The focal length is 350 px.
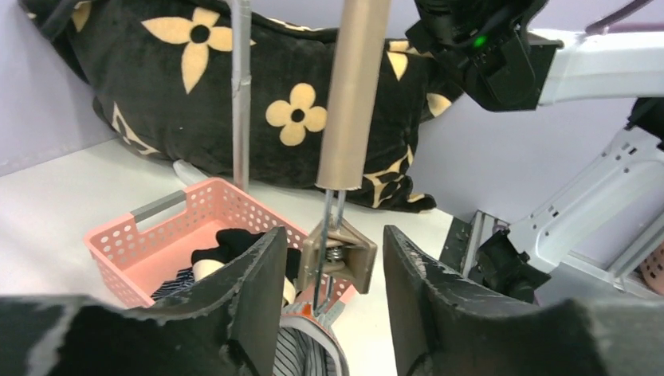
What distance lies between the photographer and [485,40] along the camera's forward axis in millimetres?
266

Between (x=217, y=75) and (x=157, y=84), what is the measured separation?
0.100 metres

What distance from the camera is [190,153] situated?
2.076ft

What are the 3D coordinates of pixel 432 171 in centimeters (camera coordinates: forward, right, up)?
(80.8, 23.7, 3.8)

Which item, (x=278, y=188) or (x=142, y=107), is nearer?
(x=142, y=107)

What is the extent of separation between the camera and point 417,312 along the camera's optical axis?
0.269ft

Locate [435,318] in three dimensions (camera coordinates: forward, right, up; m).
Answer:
(0.066, 0.020, -0.025)

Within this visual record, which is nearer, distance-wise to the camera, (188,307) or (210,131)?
(188,307)

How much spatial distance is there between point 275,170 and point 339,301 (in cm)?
32.3

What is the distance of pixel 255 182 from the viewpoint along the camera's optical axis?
71.5cm

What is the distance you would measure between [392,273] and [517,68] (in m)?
0.230

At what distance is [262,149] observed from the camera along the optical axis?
62.4 centimetres

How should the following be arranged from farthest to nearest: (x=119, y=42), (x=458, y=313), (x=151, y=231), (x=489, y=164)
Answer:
(x=489, y=164) > (x=119, y=42) > (x=151, y=231) > (x=458, y=313)

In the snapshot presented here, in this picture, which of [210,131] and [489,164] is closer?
[210,131]

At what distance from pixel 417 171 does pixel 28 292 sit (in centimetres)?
72.3

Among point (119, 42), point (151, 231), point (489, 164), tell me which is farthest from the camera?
point (489, 164)

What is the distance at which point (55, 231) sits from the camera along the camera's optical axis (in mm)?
511

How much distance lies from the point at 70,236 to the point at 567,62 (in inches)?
25.67

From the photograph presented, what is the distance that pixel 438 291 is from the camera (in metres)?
0.080

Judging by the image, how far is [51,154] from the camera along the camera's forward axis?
0.637 m

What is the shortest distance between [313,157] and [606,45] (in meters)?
0.453

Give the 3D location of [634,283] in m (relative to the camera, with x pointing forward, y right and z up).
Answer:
(0.686, 0.621, -0.196)

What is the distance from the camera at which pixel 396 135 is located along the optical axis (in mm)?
662
